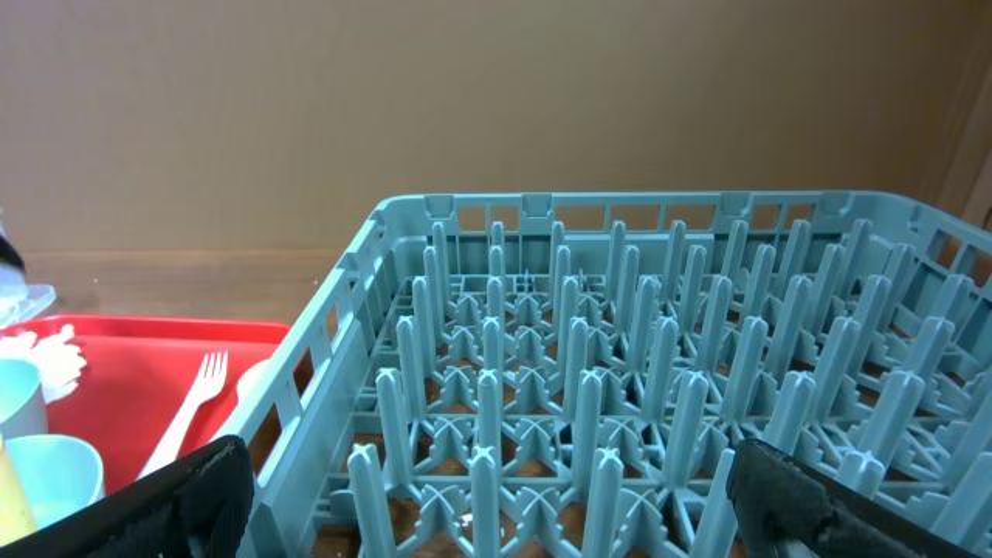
right of the claw: the light blue bowl seen at 56,462? Answer in JSON.
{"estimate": false}
To center the gripper's aim on the light blue bowl seen at 56,462, which vertical direction in the camera picture? Answer in JSON.
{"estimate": "down"}
Need depth of the light blue bowl seen at 56,462 from the camera. [centimeters] Answer in JSON.
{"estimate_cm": 27.8}
